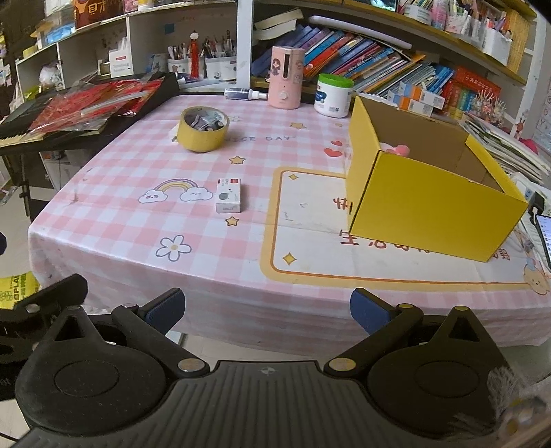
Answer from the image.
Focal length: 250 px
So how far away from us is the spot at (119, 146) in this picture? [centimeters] ~44.6 centimeters.
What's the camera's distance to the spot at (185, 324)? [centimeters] ~30.6 centimeters.
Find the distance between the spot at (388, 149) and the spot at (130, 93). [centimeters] ~60.0 centimeters.
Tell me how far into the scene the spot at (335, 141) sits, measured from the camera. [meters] ~0.493 meters.
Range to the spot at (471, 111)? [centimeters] ~58.5 centimeters.
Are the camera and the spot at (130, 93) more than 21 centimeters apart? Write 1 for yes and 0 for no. 1
